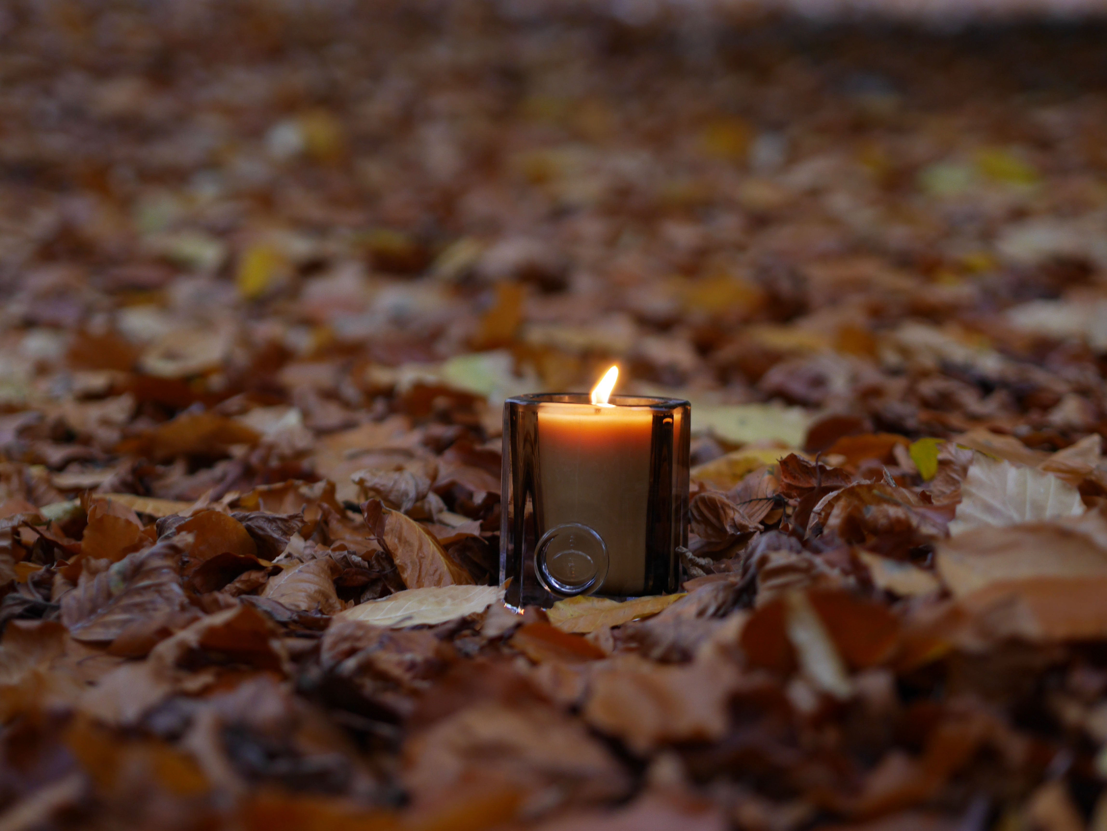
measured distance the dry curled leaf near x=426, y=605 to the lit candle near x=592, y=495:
3.6 inches
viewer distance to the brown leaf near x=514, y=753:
19.8 inches
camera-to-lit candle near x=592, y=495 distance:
25.7 inches
